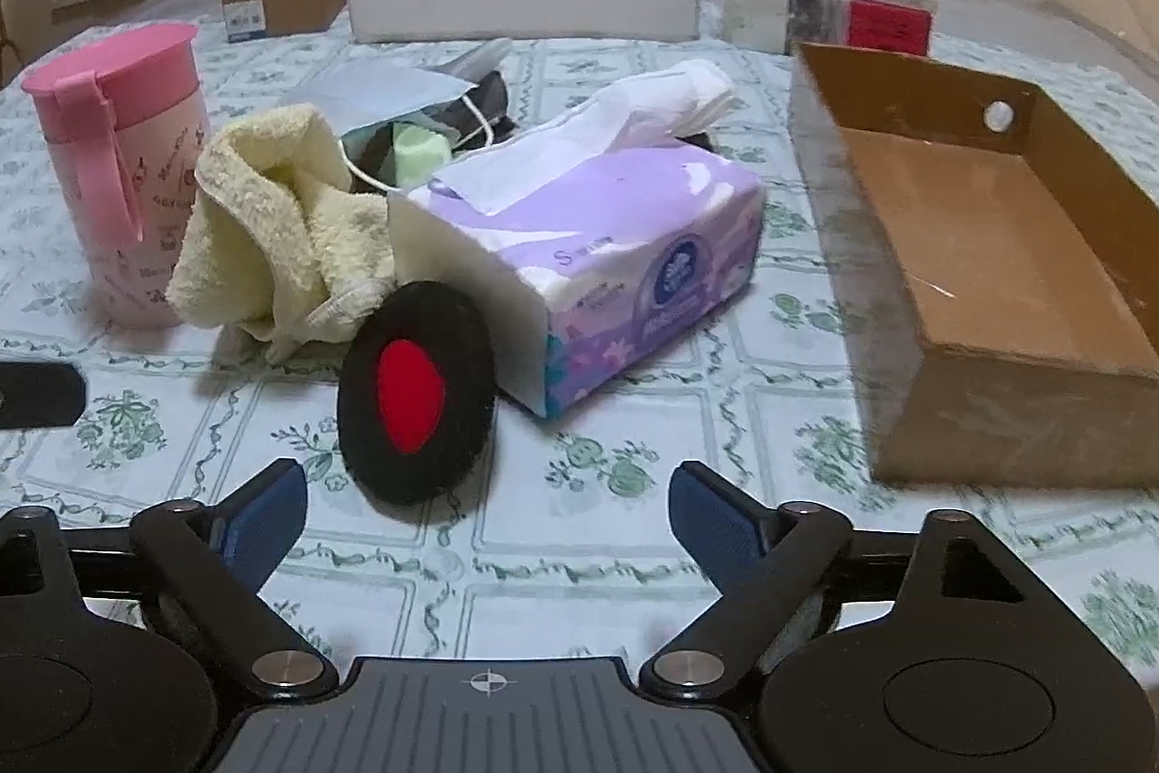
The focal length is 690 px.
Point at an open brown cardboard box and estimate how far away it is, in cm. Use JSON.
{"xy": [1010, 258], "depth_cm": 31.3}
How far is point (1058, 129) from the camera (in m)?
0.348
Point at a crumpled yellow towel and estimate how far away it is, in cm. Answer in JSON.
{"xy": [278, 232], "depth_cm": 23.7}
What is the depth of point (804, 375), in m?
0.259
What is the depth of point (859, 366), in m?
0.250
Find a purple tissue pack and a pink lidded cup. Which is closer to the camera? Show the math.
Purple tissue pack: pixel (600, 250), depth ≈ 22.9 cm
Pink lidded cup: pixel (123, 168), depth ≈ 26.1 cm
Compare the depths: 22.9 < 26.1
Answer: purple tissue pack
